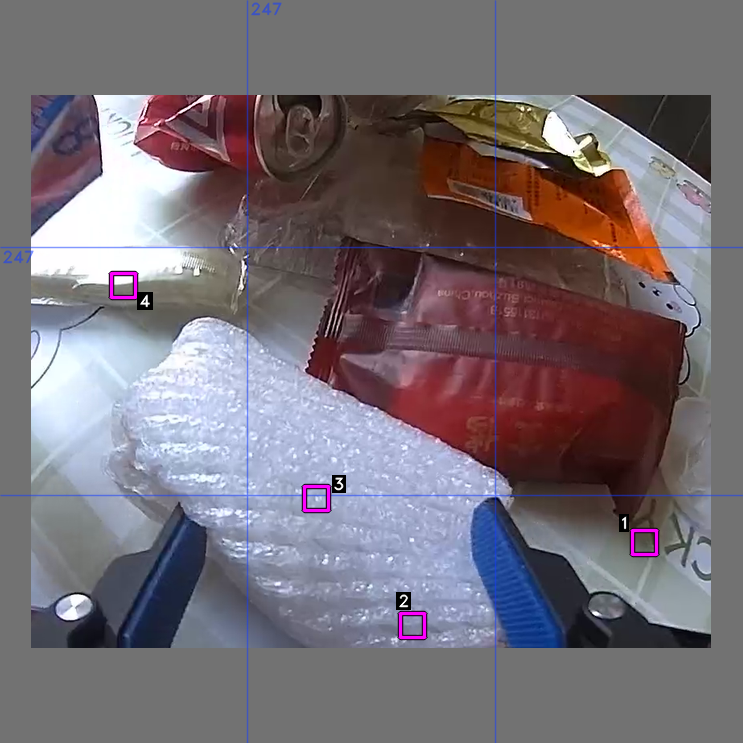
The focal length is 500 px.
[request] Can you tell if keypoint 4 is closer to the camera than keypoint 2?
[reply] No.
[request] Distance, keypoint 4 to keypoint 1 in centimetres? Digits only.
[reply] 24
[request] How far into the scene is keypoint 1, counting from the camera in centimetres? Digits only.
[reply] 17
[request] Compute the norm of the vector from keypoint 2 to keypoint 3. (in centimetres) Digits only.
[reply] 4
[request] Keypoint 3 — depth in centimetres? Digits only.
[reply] 11
